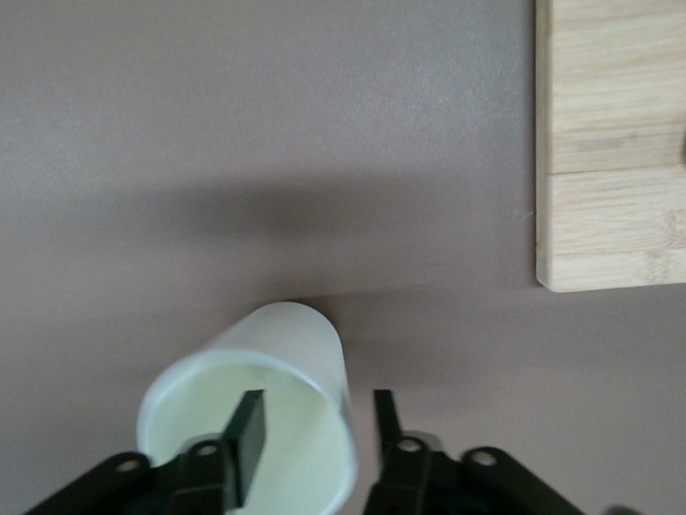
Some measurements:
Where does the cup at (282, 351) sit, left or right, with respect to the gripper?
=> Left.
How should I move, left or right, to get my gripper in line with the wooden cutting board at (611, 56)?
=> Right.
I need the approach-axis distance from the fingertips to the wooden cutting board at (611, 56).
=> Approx. 0.017 m.
